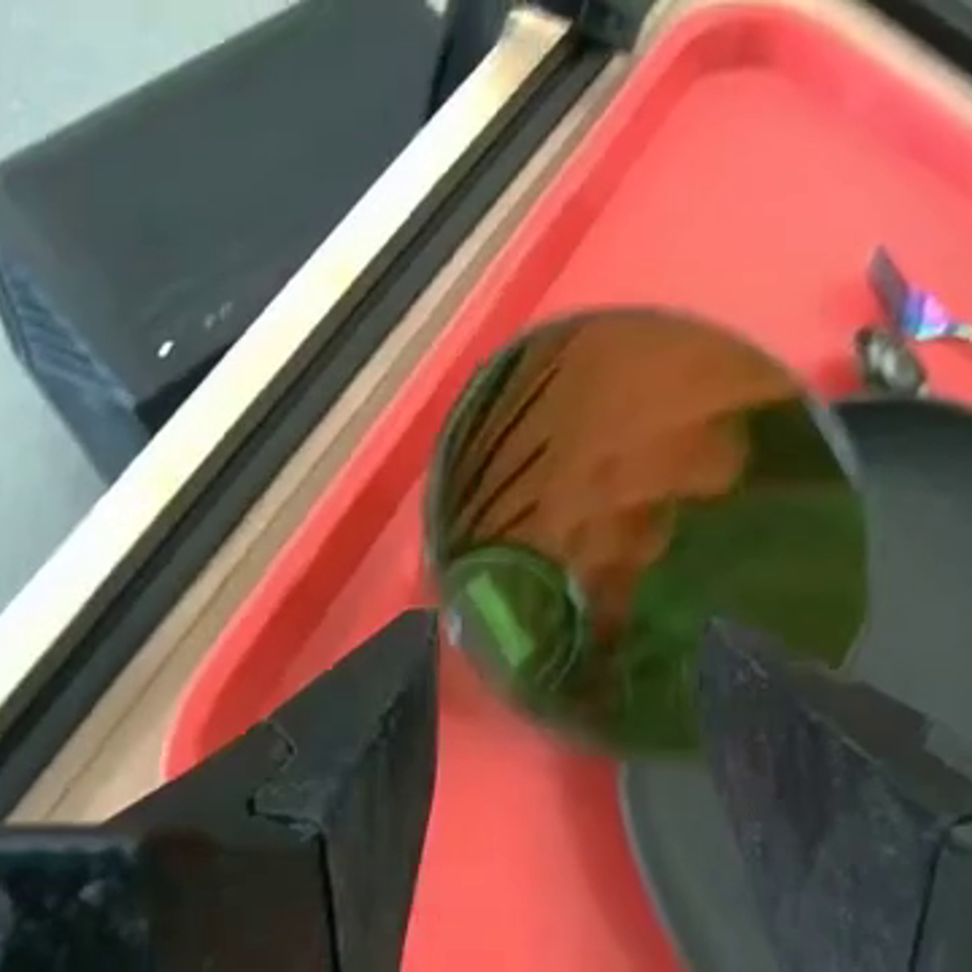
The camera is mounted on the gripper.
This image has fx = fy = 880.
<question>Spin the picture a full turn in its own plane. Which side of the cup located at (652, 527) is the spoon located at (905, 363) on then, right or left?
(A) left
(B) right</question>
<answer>B</answer>
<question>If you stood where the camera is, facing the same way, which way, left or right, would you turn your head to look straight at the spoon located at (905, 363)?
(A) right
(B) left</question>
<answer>A</answer>
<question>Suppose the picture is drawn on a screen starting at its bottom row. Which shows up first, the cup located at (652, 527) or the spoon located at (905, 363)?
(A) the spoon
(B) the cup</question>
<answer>B</answer>
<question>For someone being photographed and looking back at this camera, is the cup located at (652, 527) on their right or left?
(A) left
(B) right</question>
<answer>A</answer>
